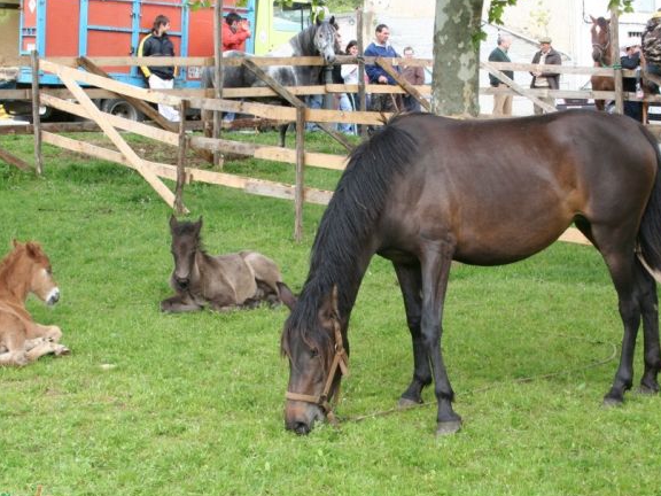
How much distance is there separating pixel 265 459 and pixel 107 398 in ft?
5.65

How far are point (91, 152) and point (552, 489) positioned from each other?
1123 cm

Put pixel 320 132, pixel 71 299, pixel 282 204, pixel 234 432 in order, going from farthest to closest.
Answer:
pixel 320 132
pixel 282 204
pixel 71 299
pixel 234 432

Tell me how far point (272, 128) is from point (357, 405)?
1422 centimetres

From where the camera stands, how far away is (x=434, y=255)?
6849 millimetres

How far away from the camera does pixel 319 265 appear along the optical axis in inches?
260

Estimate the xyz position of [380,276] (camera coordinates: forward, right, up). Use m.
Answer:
(11.34, 0.56, -0.31)

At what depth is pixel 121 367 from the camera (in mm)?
7926

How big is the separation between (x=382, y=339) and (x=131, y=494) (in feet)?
12.7

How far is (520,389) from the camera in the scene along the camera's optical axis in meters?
7.39

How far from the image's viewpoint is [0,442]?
20.1ft

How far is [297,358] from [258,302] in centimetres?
396

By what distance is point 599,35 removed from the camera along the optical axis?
68.8ft

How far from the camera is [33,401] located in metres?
7.04

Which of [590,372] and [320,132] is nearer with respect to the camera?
[590,372]

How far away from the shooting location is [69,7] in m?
20.5

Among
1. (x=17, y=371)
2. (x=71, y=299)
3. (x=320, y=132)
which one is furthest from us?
(x=320, y=132)

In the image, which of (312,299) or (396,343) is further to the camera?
(396,343)

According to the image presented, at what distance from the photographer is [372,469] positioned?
19.1 feet

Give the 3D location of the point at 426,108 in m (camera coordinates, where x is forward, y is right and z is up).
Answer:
(16.40, 1.55, 2.26)

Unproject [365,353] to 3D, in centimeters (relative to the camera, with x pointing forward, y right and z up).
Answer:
(850, 29, -88)

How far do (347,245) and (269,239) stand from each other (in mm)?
6074

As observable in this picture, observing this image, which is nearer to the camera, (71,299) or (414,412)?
(414,412)
